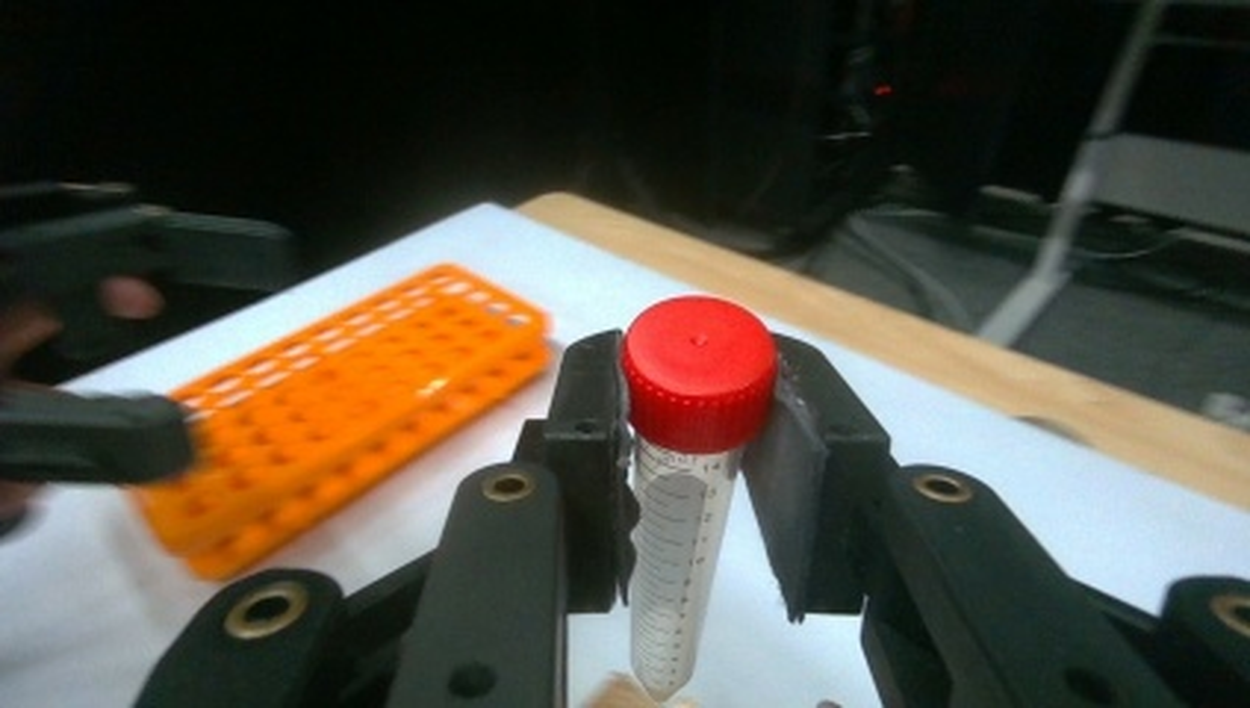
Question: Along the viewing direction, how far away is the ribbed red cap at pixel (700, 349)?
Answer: 8.6 cm.

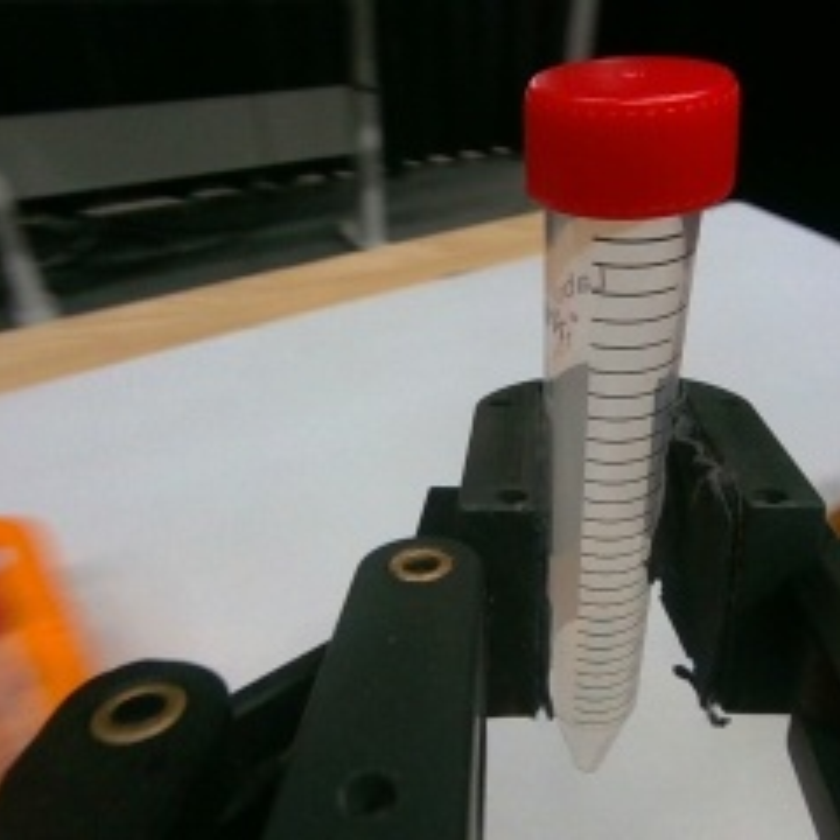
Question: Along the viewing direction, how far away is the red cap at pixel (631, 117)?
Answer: 5.8 cm.

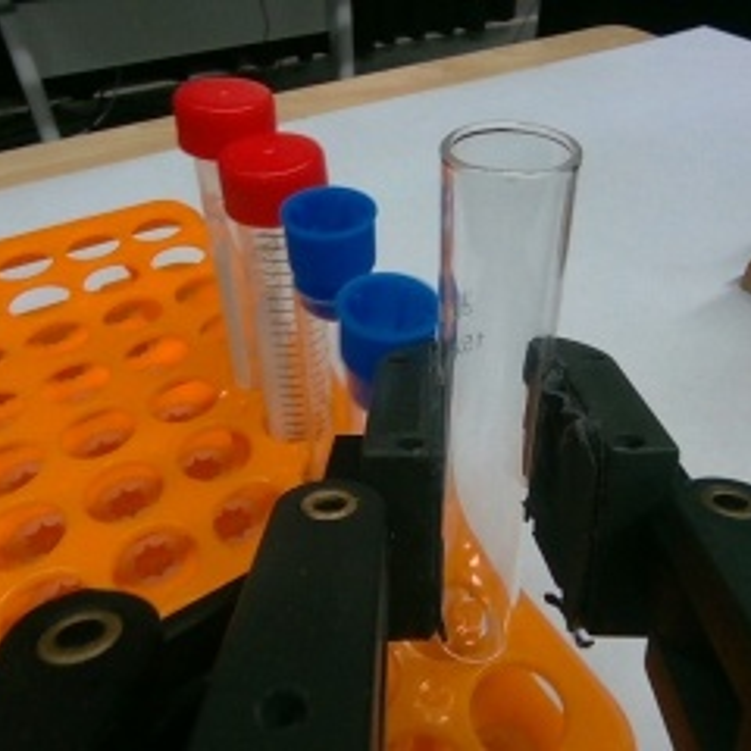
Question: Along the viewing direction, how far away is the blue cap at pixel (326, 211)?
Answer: 11.8 cm.

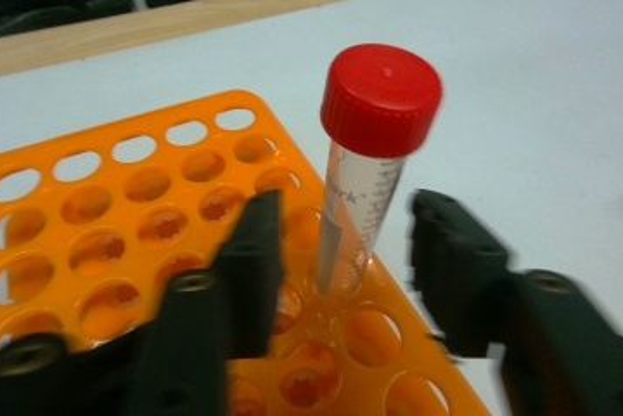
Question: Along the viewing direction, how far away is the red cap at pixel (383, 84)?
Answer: 6.4 cm.

